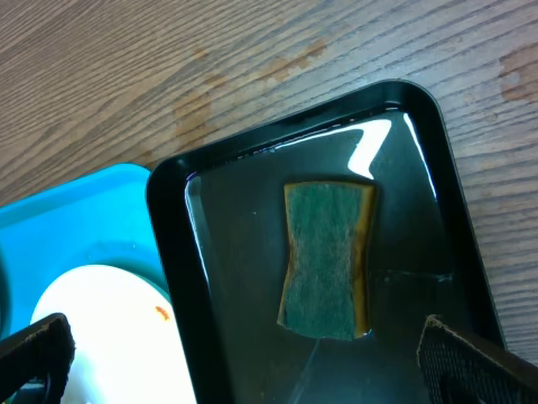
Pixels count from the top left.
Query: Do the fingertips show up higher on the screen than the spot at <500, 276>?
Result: No.
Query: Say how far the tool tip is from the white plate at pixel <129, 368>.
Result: Distance is 10.4 inches.
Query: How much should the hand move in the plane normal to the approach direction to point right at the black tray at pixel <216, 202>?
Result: You'd move 0.9 inches left and 1.7 inches down.
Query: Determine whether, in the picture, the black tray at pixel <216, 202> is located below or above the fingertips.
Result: In the picture, the black tray at pixel <216, 202> is above the fingertips.
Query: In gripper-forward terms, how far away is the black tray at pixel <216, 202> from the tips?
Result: The black tray at pixel <216, 202>: 6.9 inches.
